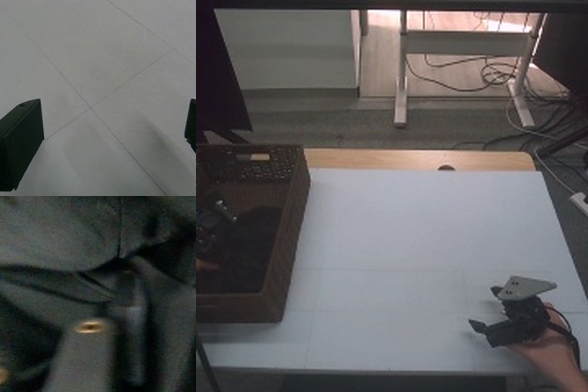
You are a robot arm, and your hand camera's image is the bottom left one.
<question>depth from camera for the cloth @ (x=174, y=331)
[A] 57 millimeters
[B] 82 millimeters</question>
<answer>[B] 82 millimeters</answer>
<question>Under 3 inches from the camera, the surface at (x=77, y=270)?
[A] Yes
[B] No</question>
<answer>[B] No</answer>
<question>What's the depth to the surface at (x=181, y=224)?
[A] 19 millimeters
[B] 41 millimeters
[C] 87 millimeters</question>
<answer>[C] 87 millimeters</answer>
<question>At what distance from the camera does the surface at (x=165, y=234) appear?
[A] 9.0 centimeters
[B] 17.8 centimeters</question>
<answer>[A] 9.0 centimeters</answer>
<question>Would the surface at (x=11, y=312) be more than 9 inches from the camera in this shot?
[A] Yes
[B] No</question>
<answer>[B] No</answer>
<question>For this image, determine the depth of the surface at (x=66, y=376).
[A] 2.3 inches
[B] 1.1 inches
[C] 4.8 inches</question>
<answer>[A] 2.3 inches</answer>
